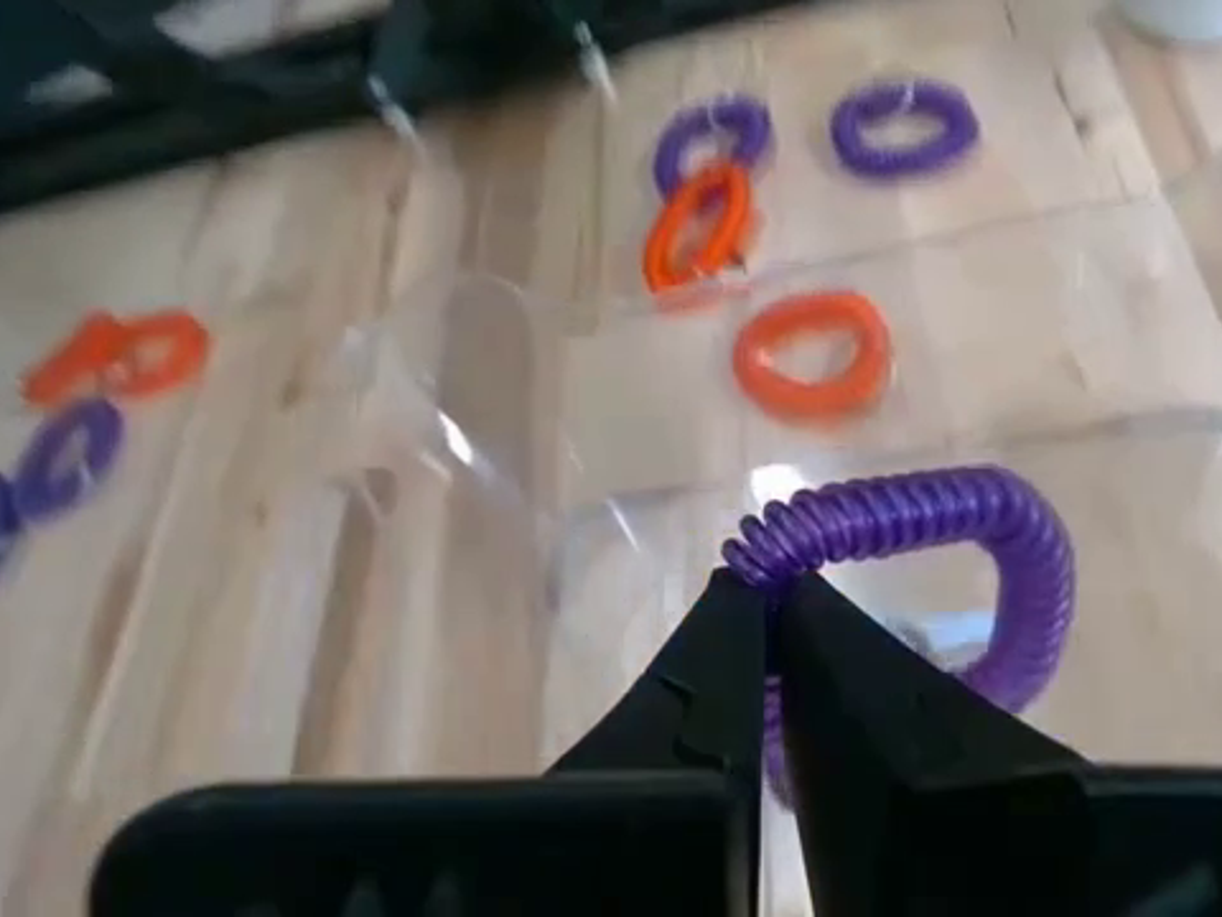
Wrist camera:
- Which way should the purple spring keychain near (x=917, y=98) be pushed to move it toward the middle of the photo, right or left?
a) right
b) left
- b
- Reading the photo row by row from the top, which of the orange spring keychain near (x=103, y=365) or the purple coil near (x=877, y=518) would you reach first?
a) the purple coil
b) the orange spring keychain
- b
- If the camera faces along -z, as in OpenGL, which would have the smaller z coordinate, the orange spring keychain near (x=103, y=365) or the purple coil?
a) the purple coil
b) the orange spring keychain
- b
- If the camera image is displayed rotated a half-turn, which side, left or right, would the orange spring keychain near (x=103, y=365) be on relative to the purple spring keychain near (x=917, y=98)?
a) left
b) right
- b
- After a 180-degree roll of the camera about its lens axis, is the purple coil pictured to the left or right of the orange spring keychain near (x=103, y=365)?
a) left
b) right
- a
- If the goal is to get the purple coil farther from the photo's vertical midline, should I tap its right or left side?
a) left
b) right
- a
